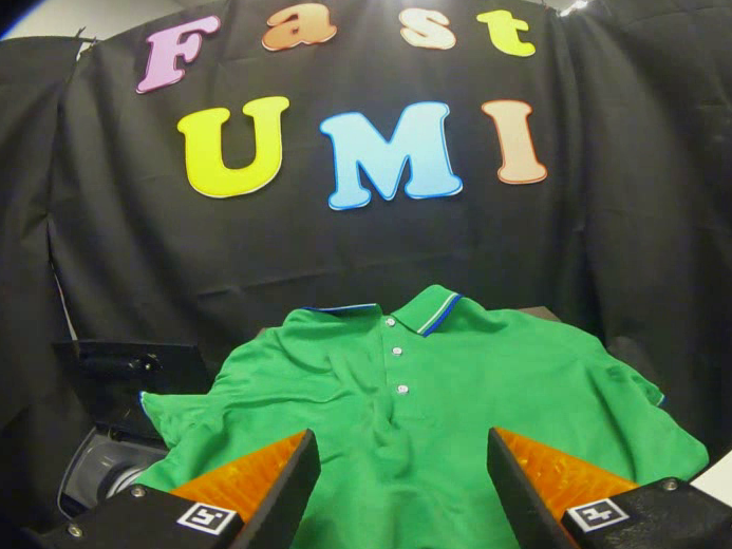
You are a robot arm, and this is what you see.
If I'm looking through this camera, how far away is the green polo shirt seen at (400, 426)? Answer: approx. 0.21 m
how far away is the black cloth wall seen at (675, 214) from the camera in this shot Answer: approx. 0.61 m
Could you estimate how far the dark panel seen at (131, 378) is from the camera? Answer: approx. 0.43 m
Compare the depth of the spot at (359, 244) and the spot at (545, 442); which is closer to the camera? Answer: the spot at (545, 442)
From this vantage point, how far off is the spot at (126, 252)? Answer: approx. 0.81 m
